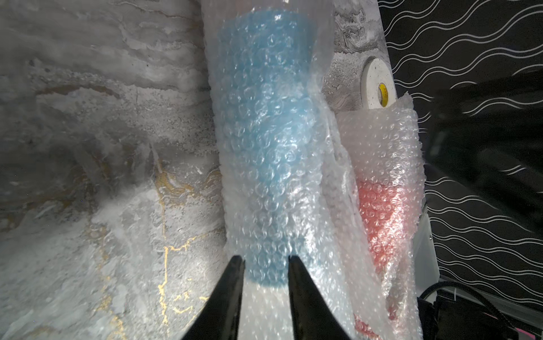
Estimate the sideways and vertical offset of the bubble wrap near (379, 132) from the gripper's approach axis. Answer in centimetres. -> 12.5 centimetres right and 2.1 centimetres up
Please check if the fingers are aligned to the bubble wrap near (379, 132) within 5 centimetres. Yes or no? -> no
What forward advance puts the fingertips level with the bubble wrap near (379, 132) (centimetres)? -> around 14.1 centimetres
